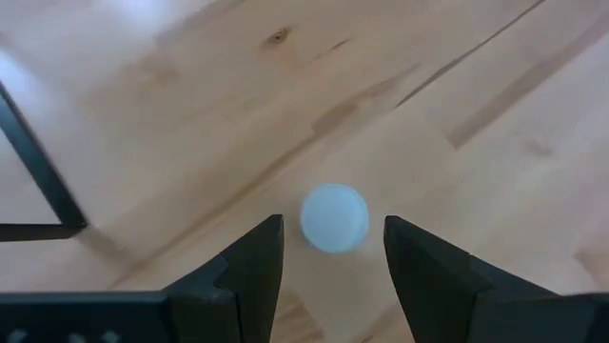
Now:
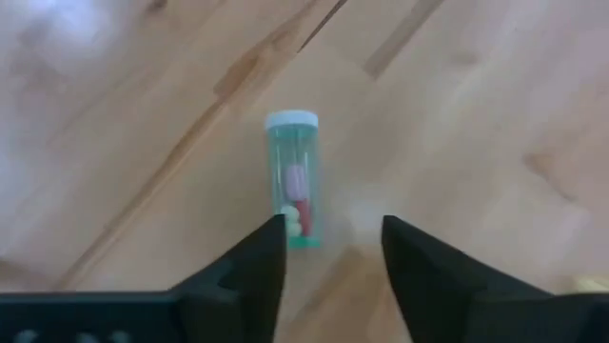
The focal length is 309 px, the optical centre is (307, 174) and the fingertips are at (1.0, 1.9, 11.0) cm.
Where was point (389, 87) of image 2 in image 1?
[467, 159]
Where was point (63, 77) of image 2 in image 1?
[181, 84]
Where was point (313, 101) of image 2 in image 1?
[396, 156]
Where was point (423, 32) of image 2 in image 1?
[507, 117]
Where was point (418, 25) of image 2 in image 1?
[503, 109]
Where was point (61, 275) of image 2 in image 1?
[145, 256]
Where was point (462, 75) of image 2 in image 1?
[534, 164]
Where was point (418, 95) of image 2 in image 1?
[491, 172]
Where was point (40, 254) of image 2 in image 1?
[131, 233]
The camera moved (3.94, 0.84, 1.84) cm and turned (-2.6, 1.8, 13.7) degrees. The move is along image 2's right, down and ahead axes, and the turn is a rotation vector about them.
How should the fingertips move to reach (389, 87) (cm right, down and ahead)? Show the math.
In image 1: (467, 159)
Lens distortion: small
With the camera's turn undone = (467, 159) rotated by (2.6, -1.8, -13.7) degrees = (446, 109)
Shift in x = 446 - 389 = 57 px
Pixels from centre = 446 - 307 = 139 px
Depth = (focal length · move right - pixels from centre · move ahead) / shift = (309 · 3.94 - 139 · 1.84) / 57 = (1217.46 - 255.76) / 57 = 961.7 / 57 = 16.9 cm
Right of the camera = (x - centre x) · depth / focal length = (389 - 307) · 16.9 / 309 = 4.5 cm
Down from the camera = (y - centre y) · depth / focal length = (87 - 174) · 16.9 / 309 = -4.8 cm
Offset = (right, down, depth) - fingertips = (4.5, -4.8, 16.9) - (1.0, 1.9, 11.0) = (3.5, -6.7, 5.9) cm
Between the fingers? no
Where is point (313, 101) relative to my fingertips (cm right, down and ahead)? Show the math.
In image 1: (396, 156)
Lens distortion: small
With the camera's turn undone = (396, 156) rotated by (2.6, -1.8, -13.7) degrees = (378, 123)
Shift in x = 378 - 313 = 65 px
Pixels from centre = 378 - 307 = 71 px
Depth = (focal length · move right - pixels from centre · move ahead) / shift = (309 · 3.94 - 71 · 1.84) / 65 = (1217.46 - 130.64) / 65 = 1086.82 / 65 = 16.7 cm
Right of the camera = (x - centre x) · depth / focal length = (313 - 307) · 16.7 / 309 = 0.3 cm
Down from the camera = (y - centre y) · depth / focal length = (101 - 174) · 16.7 / 309 = -3.9 cm
Offset = (right, down, depth) - fingertips = (0.3, -3.9, 16.7) - (1.0, 1.9, 11.0) = (-0.7, -5.8, 5.7) cm
Between the fingers? no
